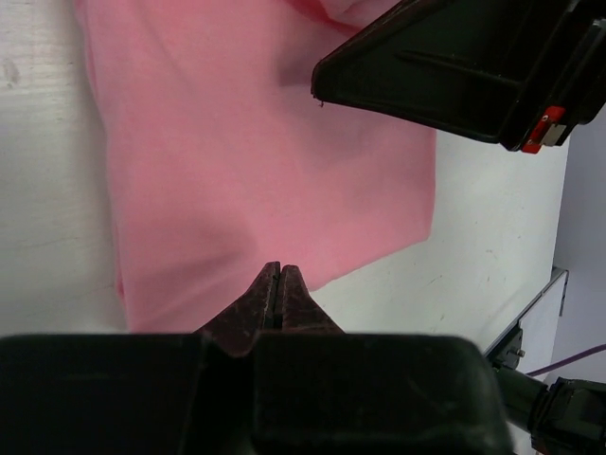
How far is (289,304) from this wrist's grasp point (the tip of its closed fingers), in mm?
50

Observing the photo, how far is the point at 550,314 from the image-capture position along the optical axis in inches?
24.88

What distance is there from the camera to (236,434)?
61 millimetres

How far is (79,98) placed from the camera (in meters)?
0.135

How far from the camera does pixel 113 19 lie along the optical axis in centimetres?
12.9

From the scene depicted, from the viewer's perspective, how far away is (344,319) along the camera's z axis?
26.4cm

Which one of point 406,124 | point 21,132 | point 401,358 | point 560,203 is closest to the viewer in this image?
point 401,358

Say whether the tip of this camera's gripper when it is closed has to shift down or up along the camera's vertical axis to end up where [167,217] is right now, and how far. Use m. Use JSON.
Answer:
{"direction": "up", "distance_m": 0.022}

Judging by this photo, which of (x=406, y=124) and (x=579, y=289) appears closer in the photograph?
(x=406, y=124)

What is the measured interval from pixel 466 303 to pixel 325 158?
276mm

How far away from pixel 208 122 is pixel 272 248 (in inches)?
2.88

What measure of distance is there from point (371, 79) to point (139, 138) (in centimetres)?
9.5

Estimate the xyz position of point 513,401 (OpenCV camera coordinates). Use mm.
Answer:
(257, 201, 434)

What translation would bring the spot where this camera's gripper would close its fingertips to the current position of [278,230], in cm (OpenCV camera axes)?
(-0.4, -1.7, 5.2)

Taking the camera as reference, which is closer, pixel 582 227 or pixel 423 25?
pixel 423 25

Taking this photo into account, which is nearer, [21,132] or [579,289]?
[21,132]

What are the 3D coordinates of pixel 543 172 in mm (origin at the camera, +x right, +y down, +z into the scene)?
(318, -76, 473)

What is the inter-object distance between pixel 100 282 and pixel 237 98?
0.100m

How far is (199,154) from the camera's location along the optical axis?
16.2 cm

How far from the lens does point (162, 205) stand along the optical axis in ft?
0.507

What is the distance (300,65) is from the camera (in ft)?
0.616

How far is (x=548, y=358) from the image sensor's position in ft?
2.268

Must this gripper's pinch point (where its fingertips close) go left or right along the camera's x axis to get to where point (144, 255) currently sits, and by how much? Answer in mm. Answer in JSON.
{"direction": "left", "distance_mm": 57}

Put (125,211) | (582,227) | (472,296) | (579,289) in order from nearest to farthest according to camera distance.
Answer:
(125,211) → (472,296) → (582,227) → (579,289)

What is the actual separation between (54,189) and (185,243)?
53mm

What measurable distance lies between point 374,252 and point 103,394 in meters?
0.245

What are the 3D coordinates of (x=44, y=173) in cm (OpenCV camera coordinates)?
(-9.0, -2.1, 13.3)
